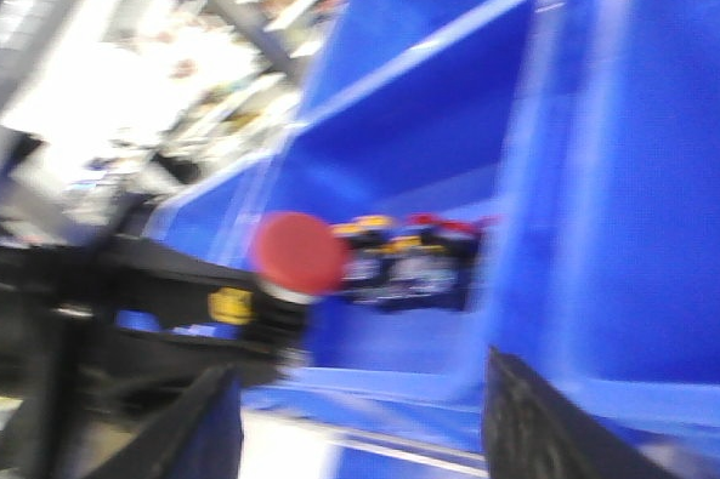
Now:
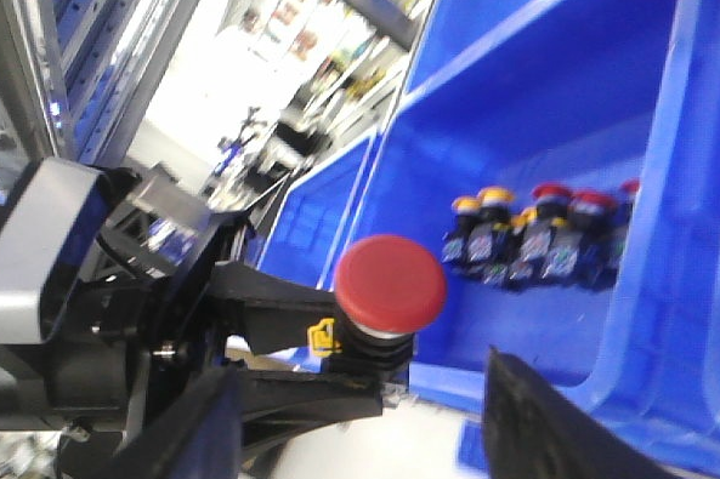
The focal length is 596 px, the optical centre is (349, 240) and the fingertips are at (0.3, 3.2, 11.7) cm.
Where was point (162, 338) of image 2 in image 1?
[61, 298]
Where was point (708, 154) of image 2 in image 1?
[552, 183]
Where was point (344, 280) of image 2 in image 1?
[261, 245]
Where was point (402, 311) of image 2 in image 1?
[308, 275]
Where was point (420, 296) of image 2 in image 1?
[324, 265]
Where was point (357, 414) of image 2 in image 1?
[258, 379]
